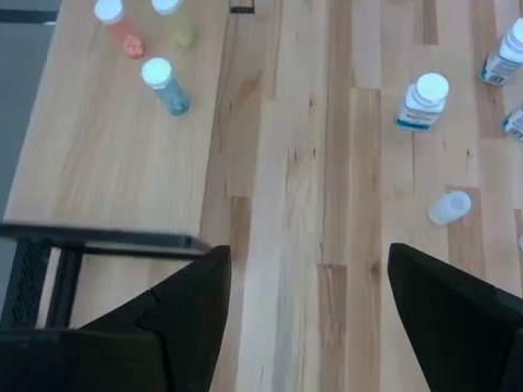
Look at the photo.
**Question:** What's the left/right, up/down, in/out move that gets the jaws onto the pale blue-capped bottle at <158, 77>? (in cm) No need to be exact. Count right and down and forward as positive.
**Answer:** [-11, -5, +23]

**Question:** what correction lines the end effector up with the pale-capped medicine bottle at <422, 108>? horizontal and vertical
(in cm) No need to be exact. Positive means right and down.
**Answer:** [+17, -1]

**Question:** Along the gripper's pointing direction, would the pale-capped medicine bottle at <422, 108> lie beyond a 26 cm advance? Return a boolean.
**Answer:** True

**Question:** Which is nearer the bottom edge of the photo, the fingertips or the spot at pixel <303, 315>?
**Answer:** The spot at pixel <303, 315>

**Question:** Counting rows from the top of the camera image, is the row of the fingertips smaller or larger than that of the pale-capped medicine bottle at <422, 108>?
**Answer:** Larger

